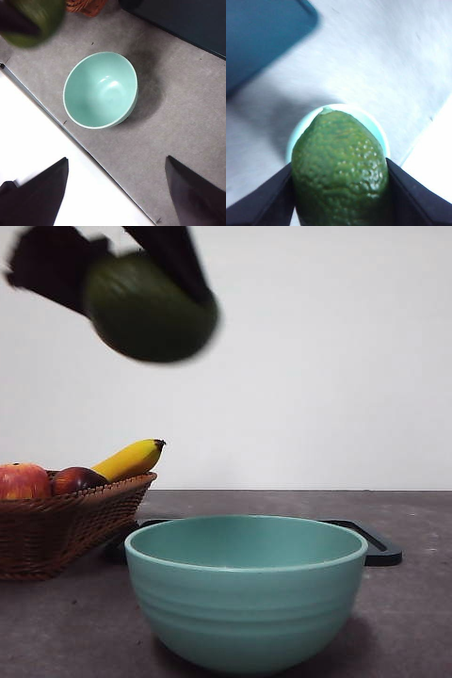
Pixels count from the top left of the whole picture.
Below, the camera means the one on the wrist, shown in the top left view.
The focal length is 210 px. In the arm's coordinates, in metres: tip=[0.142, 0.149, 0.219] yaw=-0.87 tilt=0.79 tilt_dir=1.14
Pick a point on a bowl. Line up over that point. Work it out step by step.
Bowl: at (101, 91)
Spot straight below the gripper: (170, 176)
Gap right in the image ≈ -0.106 m
Gap up in the image ≈ 0.140 m
Image right, in the arm's axes = (cos(yaw), sin(yaw)) = (cos(-0.87), sin(-0.87)) = (0.645, -0.764)
Image up, in the arm's axes = (-sin(yaw), cos(yaw)) = (0.764, 0.645)
Move = gap right × image right + gap up × image up = -0.106 × (0.645, -0.764) + 0.140 × (0.764, 0.645) = (0.039, 0.171) m
Target = tip + move = (0.142, 0.149) + (0.039, 0.171) = (0.181, 0.320) m
Length of the move = √(0.039² + 0.171²) = 0.175 m
Already lined up (within 0.02 m)? 0.175 ≥ 0.02, so no
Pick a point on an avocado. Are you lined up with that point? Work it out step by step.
Avocado: at (37, 21)
Spot straight below the gripper: (170, 176)
Gap right in the image ≈ -0.046 m
Gap up in the image ≈ 0.090 m
Image right, in the arm's axes = (cos(yaw), sin(yaw)) = (cos(-0.87), sin(-0.87)) = (0.645, -0.764)
Image up, in the arm's axes = (-sin(yaw), cos(yaw)) = (0.764, 0.645)
Move = gap right × image right + gap up × image up = -0.046 × (0.645, -0.764) + 0.090 × (0.764, 0.645) = (0.039, 0.093) m
Target = tip + move = (0.142, 0.149) + (0.039, 0.093) = (0.181, 0.242) m
Length of the move = √(0.039² + 0.093²) = 0.101 m
Lined up (within 0.02 m)? 0.101 ≥ 0.02, so no
